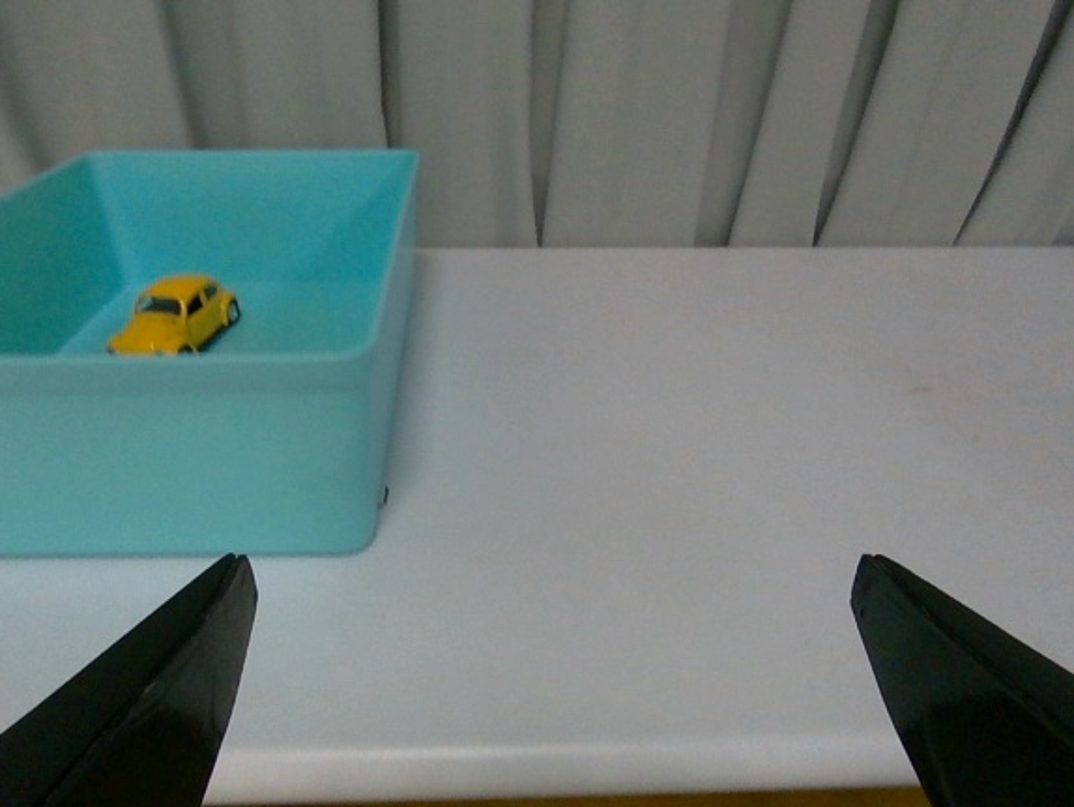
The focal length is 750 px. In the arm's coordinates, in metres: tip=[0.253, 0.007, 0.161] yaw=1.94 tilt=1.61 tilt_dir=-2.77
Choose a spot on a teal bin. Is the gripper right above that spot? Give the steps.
Teal bin: at (251, 455)
Going straight down, the gripper lands: below the image
Gap right in the image ~ -0.096 m
Gap up in the image ~ 0.175 m
Image right, in the arm's axes = (cos(yaw), sin(yaw)) = (cos(1.94), sin(1.94)) = (-0.361, 0.933)
Image up, in the arm's axes = (-sin(yaw), cos(yaw)) = (-0.933, -0.361)
Move = gap right * image right + gap up * image up = -0.096 * (-0.361, 0.933) + 0.175 * (-0.933, -0.361) = (-0.129, -0.153) m
Goal = tip + move = (0.253, 0.007) + (-0.129, -0.153) = (0.124, -0.146) m
Length of the move = sqrt((-0.129)**2 + (-0.153)**2) = 0.200 m
Lined up (within 0.02 m)? 0.200 >= 0.02, so no
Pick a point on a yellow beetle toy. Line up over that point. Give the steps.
Yellow beetle toy: at (174, 315)
Going straight down, the gripper lands: below the image
Gap right in the image ~ -0.200 m
Gap up in the image ~ 0.371 m
Image right, in the arm's axes = (cos(yaw), sin(yaw)) = (cos(1.94), sin(1.94)) = (-0.361, 0.933)
Image up, in the arm's axes = (-sin(yaw), cos(yaw)) = (-0.933, -0.361)
Move = gap right * image right + gap up * image up = -0.200 * (-0.361, 0.933) + 0.371 * (-0.933, -0.361) = (-0.274, -0.321) m
Goal = tip + move = (0.253, 0.007) + (-0.274, -0.321) = (-0.021, -0.314) m
Length of the move = sqrt((-0.274)**2 + (-0.321)**2) = 0.422 m
Lined up already (within 0.02 m)? 0.422 >= 0.02, so no
